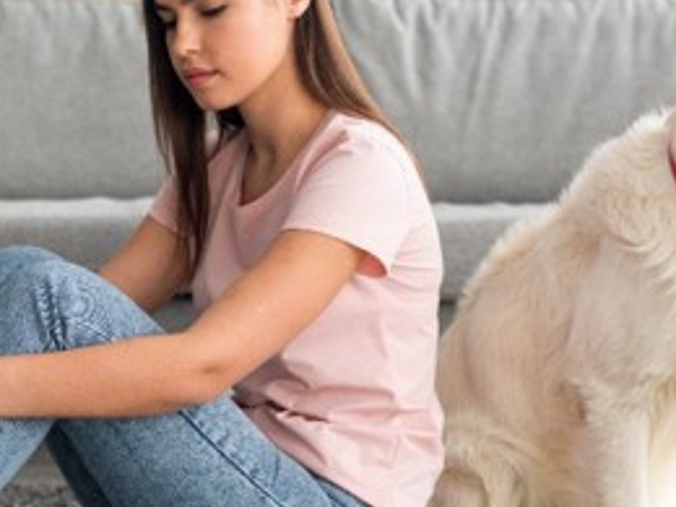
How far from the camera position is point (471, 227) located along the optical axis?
9.37 ft

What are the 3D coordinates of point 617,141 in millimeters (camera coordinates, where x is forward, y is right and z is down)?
(2098, 351, -141)

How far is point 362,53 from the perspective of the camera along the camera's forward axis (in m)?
3.53

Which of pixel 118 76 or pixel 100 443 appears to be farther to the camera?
pixel 118 76

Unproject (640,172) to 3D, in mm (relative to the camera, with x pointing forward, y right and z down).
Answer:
(2019, 365, -98)

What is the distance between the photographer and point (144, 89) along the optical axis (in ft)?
11.4

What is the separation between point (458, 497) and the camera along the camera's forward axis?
6.86 feet

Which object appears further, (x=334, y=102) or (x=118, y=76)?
(x=118, y=76)

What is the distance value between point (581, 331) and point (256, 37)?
60 centimetres

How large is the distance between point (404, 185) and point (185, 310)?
117 cm

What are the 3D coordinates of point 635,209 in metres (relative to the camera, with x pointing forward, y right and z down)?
(1.99, 0.35, -0.05)

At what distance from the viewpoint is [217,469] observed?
5.24 ft

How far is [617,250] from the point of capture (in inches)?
79.4

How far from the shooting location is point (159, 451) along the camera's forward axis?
1.58 m

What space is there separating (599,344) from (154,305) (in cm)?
54

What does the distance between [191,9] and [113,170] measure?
70.5 inches

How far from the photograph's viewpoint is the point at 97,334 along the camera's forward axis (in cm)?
157

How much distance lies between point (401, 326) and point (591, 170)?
0.45 m

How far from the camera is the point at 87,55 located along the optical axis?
350cm

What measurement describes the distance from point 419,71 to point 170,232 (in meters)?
1.67
